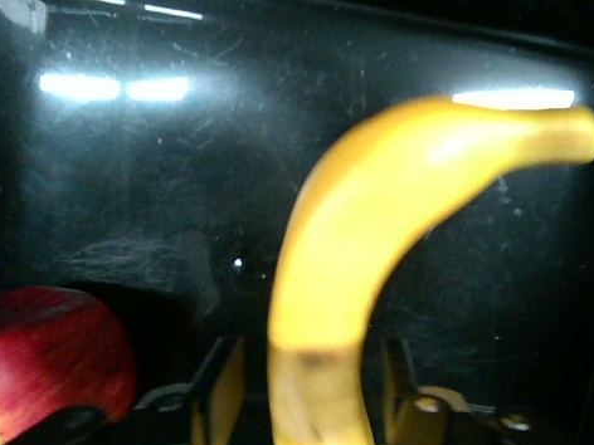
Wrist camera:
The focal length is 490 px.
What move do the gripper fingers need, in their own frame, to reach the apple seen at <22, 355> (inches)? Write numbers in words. Left three inches; up one inch; back one inch
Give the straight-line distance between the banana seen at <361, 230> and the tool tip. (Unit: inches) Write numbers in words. Two inches
